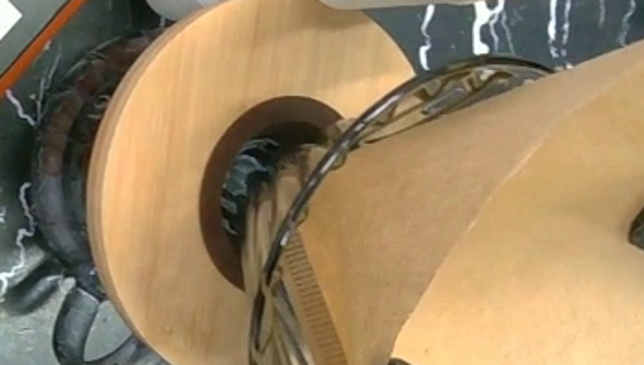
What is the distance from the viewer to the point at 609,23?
1.616 ft

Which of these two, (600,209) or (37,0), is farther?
(37,0)

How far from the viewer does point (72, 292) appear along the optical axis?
293 millimetres

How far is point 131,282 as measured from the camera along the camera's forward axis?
0.703 feet

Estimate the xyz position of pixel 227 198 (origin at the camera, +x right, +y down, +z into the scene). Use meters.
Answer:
(-0.028, 0.005, 0.232)

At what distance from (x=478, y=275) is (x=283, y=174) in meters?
0.063

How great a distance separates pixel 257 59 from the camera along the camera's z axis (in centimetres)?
23.0

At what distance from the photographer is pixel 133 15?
0.318 metres

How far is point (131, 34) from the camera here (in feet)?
0.974

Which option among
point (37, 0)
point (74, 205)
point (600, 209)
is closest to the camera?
point (600, 209)

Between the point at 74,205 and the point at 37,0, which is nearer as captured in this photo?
the point at 37,0

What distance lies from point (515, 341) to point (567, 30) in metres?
0.321

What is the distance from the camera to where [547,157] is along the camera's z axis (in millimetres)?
181

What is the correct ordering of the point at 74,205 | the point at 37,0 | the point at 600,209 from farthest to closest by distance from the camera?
the point at 74,205 > the point at 37,0 > the point at 600,209

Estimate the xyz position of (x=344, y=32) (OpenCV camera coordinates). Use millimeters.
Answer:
(5, -44, 248)

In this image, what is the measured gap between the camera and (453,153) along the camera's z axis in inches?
6.27

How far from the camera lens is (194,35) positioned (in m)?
0.218

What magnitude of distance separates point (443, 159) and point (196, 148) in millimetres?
84

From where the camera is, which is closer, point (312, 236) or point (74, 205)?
point (312, 236)

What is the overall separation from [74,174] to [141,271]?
0.219ft

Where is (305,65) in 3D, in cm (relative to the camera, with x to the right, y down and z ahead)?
(-0.6, -3.4, 24.0)

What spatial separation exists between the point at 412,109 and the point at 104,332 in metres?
0.195

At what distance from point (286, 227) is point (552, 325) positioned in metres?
0.065
